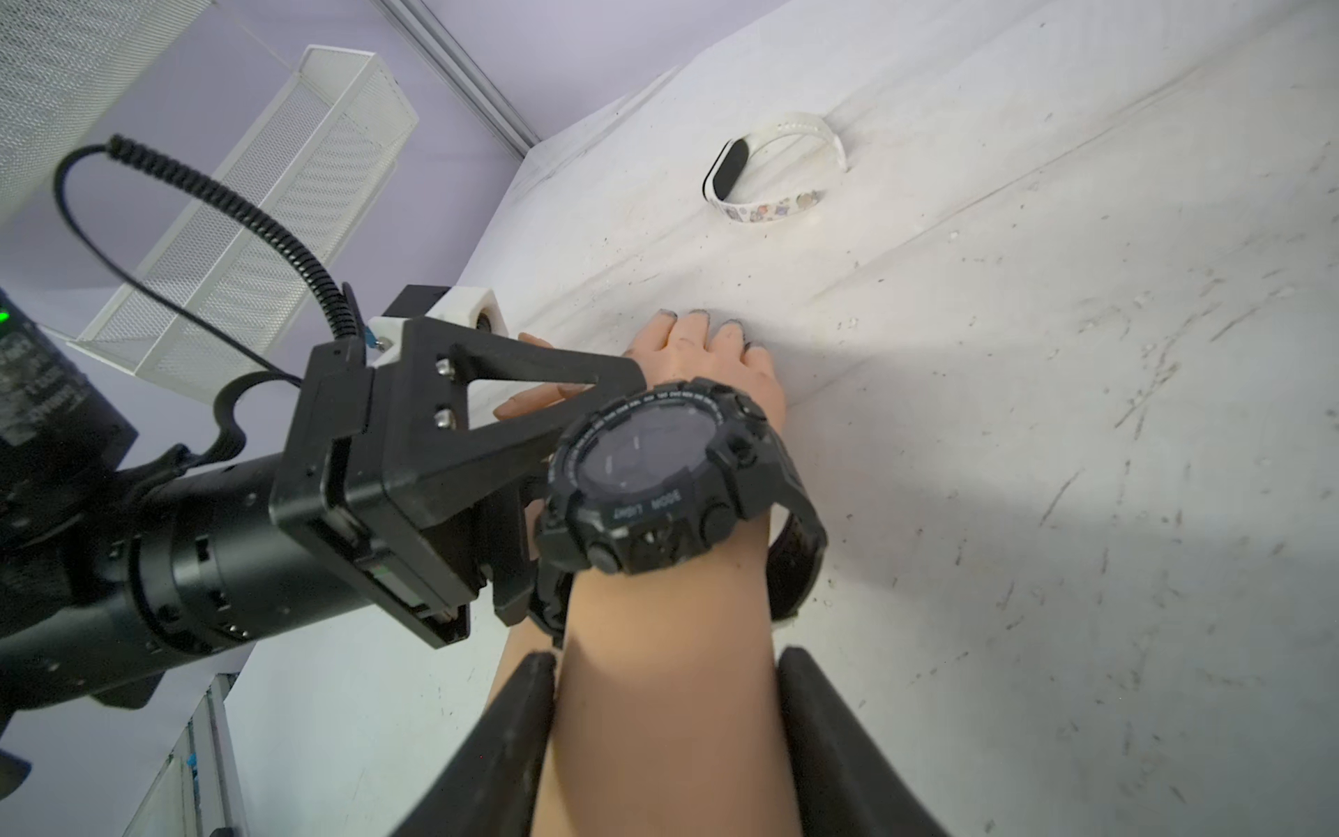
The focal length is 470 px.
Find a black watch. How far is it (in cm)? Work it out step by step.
Pixel: (671, 466)
Edges: (540, 516), (804, 493)
Apparent size = √((804 − 540)² + (516 − 493)²) = 265 px
Real size ≈ 5.9 cm
Depth = focal length × real size / apparent size = 470 × 5.9 / 265 = 10.5 cm
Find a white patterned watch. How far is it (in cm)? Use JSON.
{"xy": [792, 123], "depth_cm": 31.0}
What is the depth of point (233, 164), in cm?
46.9
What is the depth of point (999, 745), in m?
0.131
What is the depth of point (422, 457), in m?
0.129
